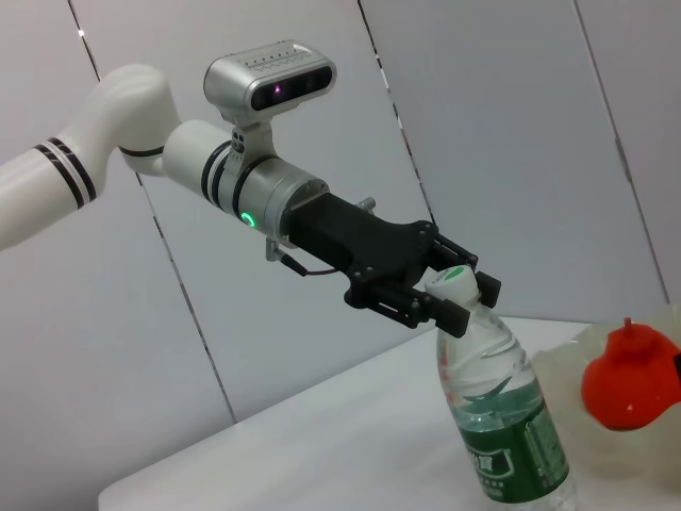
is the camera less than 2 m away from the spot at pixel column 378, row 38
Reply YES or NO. YES.
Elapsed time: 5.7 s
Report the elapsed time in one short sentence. The elapsed time is 5.7 s.
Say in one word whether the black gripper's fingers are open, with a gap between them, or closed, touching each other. Open
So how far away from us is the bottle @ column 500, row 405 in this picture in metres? Approx. 0.412 m.
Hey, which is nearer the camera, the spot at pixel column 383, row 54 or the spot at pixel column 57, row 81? The spot at pixel column 57, row 81.
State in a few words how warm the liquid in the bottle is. Can't tell from the photo.
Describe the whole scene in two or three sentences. A white robot arm with a camera mounted on it reaches in from the left, with its black gripper at the top of a clear bottle with a green label. The bottle is on a white surface, and a rounded red object is at the right edge in front of something pale. Plain light-grey panels fill the background.
